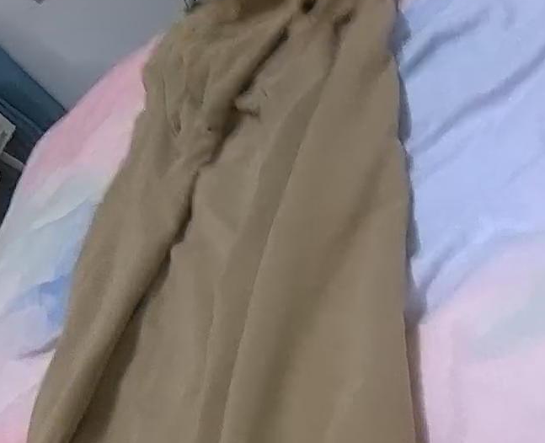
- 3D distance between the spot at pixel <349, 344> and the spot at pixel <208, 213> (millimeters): 162
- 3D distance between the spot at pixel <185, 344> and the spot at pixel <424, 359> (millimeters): 127
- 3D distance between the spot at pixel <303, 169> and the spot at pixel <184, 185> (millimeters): 140
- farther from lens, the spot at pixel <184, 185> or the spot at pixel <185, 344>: spot at pixel <184, 185>
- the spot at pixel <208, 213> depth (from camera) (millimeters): 353
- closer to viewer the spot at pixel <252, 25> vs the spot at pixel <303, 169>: spot at pixel <303, 169>
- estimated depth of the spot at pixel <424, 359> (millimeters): 204
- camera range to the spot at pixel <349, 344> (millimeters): 212
